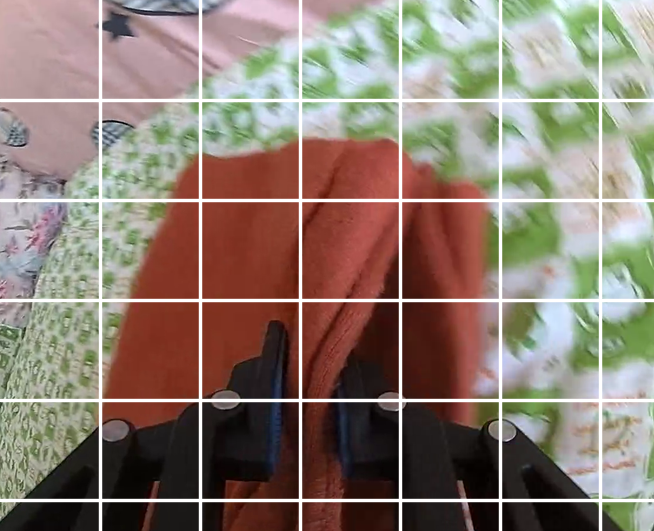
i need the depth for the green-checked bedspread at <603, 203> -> About 0.113 metres
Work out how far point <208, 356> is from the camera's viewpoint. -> About 0.167 metres
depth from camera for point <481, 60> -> About 0.171 metres
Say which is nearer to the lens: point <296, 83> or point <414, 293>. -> Point <414, 293>
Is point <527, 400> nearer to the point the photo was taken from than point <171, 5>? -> Yes
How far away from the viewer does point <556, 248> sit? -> About 0.122 metres
